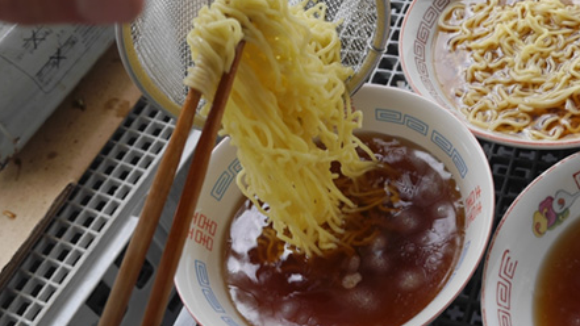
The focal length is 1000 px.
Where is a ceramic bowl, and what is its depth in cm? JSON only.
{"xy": [228, 200], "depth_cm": 60.6}
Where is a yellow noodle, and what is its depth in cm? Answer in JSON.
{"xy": [283, 104], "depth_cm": 56.9}
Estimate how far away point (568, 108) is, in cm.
64.0
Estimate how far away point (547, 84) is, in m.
0.659
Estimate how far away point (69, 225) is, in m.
0.674
